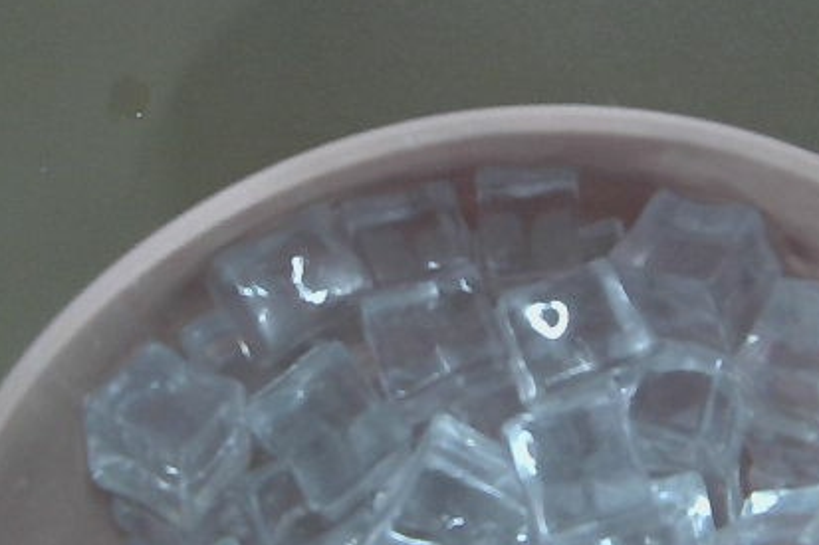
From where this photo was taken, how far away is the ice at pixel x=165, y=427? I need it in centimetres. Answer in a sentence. I'd estimate 16.7 centimetres.
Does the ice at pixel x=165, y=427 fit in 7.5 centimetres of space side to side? Yes.
